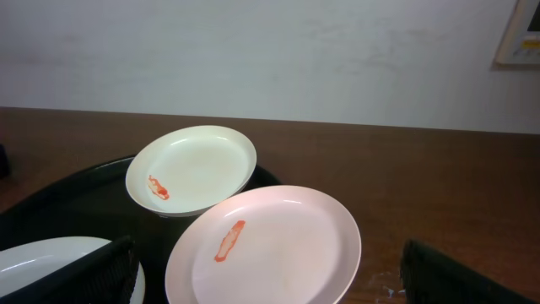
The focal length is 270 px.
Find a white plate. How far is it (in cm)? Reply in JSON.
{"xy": [283, 260], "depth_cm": 26.9}
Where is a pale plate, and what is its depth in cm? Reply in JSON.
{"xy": [197, 161], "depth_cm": 43.6}
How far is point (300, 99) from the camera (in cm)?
59.8
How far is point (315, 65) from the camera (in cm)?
55.8
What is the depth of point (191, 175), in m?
0.414
